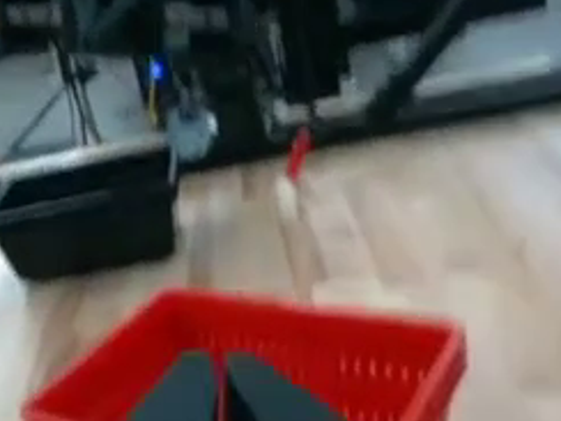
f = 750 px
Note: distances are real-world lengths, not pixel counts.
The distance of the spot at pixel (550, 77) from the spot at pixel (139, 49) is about thirty-six centimetres.
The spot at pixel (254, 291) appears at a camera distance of forty-seven centimetres.
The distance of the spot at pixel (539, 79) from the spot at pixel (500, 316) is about thirty-five centimetres.
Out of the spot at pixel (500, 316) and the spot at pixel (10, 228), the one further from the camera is the spot at pixel (10, 228).
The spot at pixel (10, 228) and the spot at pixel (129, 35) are seventeen centimetres apart.
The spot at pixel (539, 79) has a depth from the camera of sixty-nine centimetres.
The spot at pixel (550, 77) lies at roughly sixty-nine centimetres from the camera.
